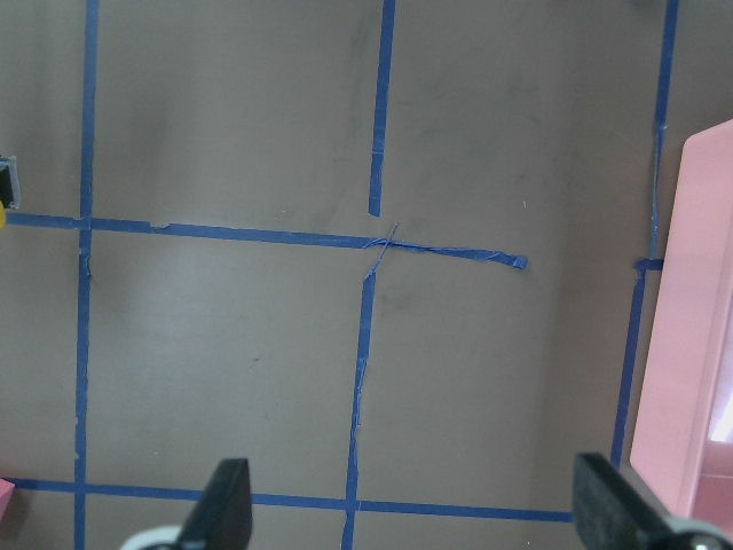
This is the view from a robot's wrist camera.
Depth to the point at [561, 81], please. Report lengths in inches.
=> ~17.5 inches
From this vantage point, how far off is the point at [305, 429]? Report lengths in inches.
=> ~18.5 inches
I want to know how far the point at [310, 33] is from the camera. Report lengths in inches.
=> ~17.2 inches
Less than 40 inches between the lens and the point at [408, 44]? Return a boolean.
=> True
